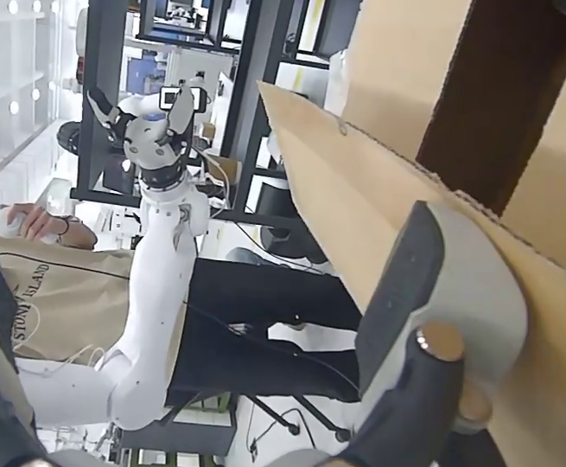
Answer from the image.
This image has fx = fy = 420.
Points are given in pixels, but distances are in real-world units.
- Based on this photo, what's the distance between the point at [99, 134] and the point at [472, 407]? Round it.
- Approximately 0.84 metres.
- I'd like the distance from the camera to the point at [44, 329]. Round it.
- The camera is 0.83 metres from the point at [44, 329].
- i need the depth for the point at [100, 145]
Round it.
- 0.80 metres or so.
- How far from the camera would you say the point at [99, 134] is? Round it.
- 0.79 metres from the camera.
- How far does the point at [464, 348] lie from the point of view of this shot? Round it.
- Its depth is about 0.09 metres.
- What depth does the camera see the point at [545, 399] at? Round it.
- Maybe 0.10 metres.
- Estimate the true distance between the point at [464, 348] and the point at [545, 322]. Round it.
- 0.02 metres
